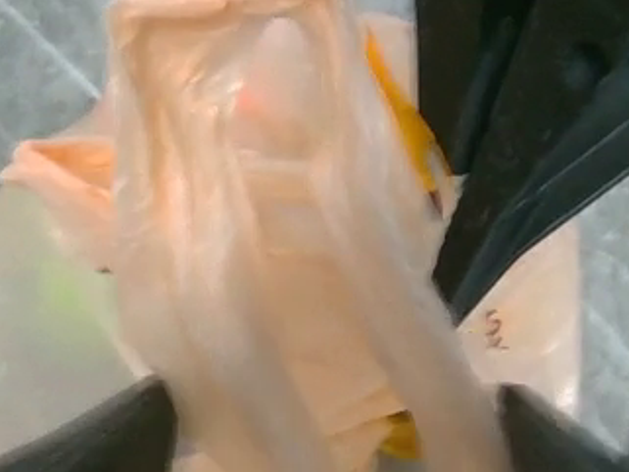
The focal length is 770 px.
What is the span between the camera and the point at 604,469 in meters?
0.09

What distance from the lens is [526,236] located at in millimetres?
174

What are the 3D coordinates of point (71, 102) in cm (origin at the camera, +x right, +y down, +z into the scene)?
(-11.8, -6.4, 38.9)

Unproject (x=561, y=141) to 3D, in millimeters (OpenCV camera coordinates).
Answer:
(44, -16, 135)

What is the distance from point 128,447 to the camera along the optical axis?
119 millimetres

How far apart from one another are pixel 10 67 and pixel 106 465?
12.70 inches

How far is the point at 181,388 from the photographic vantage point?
14.1cm

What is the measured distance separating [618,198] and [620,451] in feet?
0.48

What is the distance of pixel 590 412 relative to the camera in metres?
0.40

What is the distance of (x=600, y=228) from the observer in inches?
17.11

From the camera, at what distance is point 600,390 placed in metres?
0.40

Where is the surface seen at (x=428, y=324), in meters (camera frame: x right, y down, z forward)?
(0.019, 0.015, 0.129)

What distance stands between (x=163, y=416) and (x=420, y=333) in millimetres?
49

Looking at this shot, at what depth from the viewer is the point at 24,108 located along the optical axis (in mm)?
383

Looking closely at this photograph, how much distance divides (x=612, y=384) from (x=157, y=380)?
33.1cm

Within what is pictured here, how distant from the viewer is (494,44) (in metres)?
0.14
